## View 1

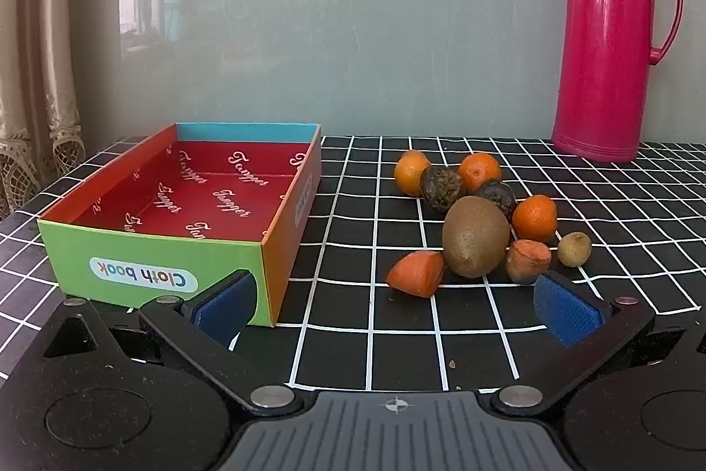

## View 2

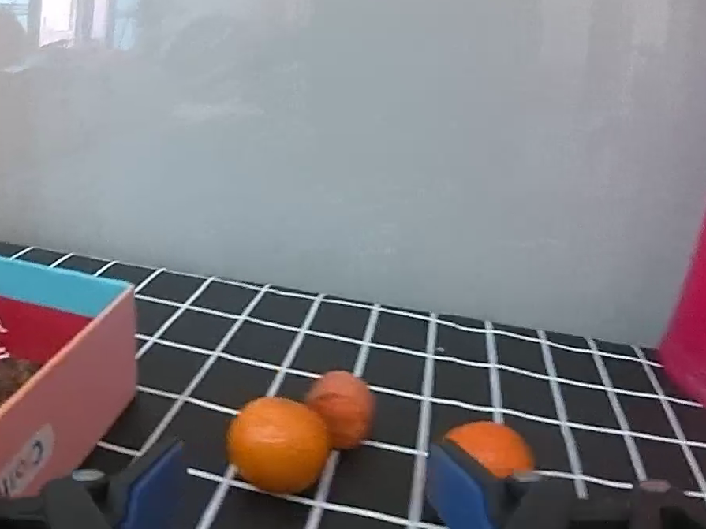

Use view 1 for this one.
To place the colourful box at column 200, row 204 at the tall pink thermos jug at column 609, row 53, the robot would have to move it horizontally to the right in the image.
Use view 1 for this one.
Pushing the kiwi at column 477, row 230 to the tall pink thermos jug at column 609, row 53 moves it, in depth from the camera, farther
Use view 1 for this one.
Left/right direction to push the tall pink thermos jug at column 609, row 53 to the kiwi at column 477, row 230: left.
